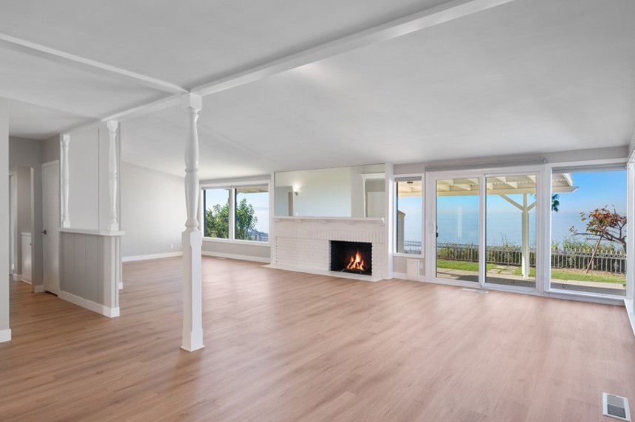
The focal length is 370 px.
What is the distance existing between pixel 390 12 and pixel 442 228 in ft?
16.4

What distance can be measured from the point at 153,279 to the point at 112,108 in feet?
11.6

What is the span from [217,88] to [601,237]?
588 centimetres

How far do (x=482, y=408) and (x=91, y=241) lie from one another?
4.72 metres

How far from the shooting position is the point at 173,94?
3852 millimetres

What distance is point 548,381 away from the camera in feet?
9.82

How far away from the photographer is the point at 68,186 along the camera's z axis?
5.35m

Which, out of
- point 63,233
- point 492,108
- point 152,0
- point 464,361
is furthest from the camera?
point 63,233

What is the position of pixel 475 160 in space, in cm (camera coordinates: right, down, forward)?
(265, -85, 647)

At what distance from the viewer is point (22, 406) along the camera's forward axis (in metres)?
2.38

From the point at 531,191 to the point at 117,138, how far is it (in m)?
6.64

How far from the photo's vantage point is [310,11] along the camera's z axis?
245cm

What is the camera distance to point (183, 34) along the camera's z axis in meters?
2.70

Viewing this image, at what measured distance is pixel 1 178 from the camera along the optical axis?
374 cm

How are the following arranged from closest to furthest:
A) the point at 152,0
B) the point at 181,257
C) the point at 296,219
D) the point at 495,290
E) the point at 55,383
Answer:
the point at 152,0 < the point at 55,383 < the point at 495,290 < the point at 296,219 < the point at 181,257

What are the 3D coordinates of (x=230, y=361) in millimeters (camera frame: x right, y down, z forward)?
(-768, 1311, 3227)

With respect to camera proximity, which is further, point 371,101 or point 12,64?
point 371,101

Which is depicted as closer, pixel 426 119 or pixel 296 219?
pixel 426 119

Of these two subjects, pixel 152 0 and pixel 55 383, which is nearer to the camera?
pixel 152 0

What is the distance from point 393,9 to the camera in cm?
245

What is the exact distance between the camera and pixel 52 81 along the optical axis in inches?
142

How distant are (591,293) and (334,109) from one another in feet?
15.0

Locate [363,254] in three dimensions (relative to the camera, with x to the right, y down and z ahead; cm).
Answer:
(94, 91, 782)
